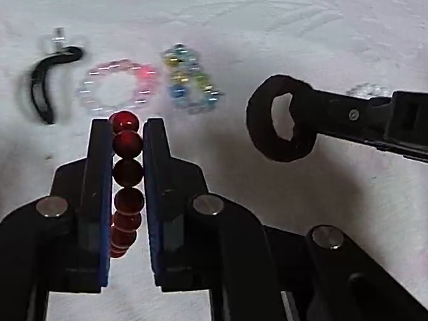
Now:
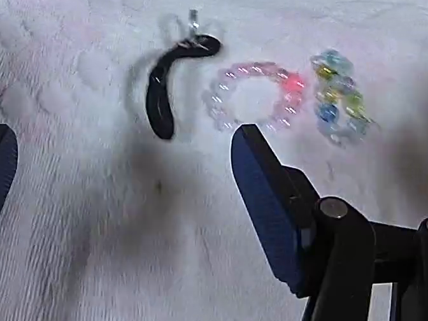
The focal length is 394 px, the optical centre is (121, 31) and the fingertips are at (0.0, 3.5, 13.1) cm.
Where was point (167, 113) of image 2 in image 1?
[48, 106]
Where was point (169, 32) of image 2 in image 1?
[45, 48]
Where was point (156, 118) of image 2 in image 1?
[41, 110]
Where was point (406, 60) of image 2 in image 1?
[251, 44]
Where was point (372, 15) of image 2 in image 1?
[220, 14]
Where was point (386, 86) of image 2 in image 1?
[231, 66]
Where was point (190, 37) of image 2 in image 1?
[60, 49]
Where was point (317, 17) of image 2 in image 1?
[166, 22]
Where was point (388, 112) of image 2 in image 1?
[234, 84]
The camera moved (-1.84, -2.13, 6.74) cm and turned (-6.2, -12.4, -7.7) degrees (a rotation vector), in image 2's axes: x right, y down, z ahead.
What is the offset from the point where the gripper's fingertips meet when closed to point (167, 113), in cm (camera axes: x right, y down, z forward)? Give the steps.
Match in image 1: (48, 106)
Lens distortion: small
Corrected for the turn = (48, 106) rotated by (6.2, 12.4, 7.7) degrees = (128, 57)
Parallax in y = 57 − 113 = -56 px
Pixels from centre = 57 − 31 = 26 px
Depth = (focal length × move down − pixels from centre × move ahead) / parallax = (394 × (-2.13) − 26 × 6.74) / (-56) = (-839.22 − 175.24) / (-56) = -1014.46 / (-56) = 18.1 cm
Right of the camera = (x − centre x) × depth / focal length = (167 − 121) × 18.1 / 394 = 2.1 cm
Down from the camera = (y − centre y) × depth / focal length = (113 − 31) × 18.1 / 394 = 3.8 cm
Offset = (right, down, depth) − fingertips = (2.1, 3.8, 18.1) − (0.0, 3.5, 13.1) = (2.1, 0.3, 5.0) cm
Between the fingers? no
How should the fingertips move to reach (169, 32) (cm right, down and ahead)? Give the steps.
Match in image 1: (45, 48)
Lens distortion: small
Corrected for the turn = (45, 48) rotated by (6.2, 12.4, 7.7) degrees = (132, 1)
Parallax in x = 132 − 169 = -37 px
Pixels from centre = 132 − 121 = 11 px
Depth = (focal length × move right − pixels from centre × move ahead) / parallax = (394 × (-1.84) − 11 × 6.74) / (-37) = (-724.96 − 74.14) / (-37) = -799.1 / (-37) = 21.6 cm
Right of the camera = (x − centre x) × depth / focal length = (169 − 121) × 21.6 / 394 = 2.6 cm
Down from the camera = (y − centre y) × depth / focal length = (32 − 31) × 21.6 / 394 = 0.1 cm
Offset = (right, down, depth) − fingertips = (2.6, 0.1, 21.6) − (0.0, 3.5, 13.1) = (2.6, -3.4, 8.5) cm
Between the fingers? no
